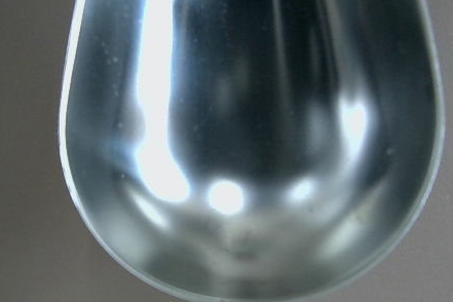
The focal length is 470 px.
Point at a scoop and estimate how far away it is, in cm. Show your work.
Location: (253, 108)
Opposite edges: (68, 187), (429, 187)
Apparent size = 429 - 68 = 361 px
Real size ≈ 10.6 cm
Depth = focal length * real size / apparent size = 470 * 10.6 / 361 = 13.8 cm
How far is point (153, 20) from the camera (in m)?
0.134
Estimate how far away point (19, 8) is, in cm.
19.3
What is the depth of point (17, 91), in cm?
19.9
